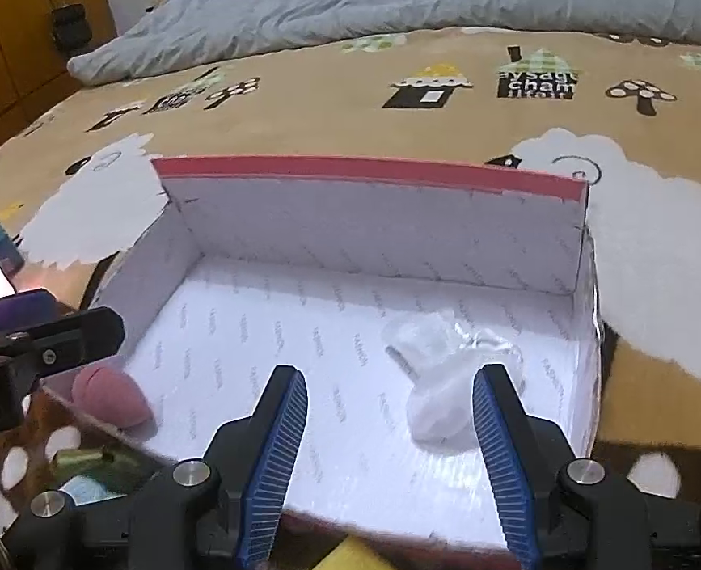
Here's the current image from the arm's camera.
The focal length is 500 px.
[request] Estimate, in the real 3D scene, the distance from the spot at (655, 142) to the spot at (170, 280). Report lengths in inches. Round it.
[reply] 18 inches.
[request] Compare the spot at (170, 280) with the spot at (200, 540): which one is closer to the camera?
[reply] The spot at (200, 540).
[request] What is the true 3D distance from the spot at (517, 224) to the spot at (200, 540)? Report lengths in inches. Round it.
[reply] 9 inches.
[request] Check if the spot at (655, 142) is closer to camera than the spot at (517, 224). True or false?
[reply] False.
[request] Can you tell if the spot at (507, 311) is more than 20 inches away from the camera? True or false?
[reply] False.
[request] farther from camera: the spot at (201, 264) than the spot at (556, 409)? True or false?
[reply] True.
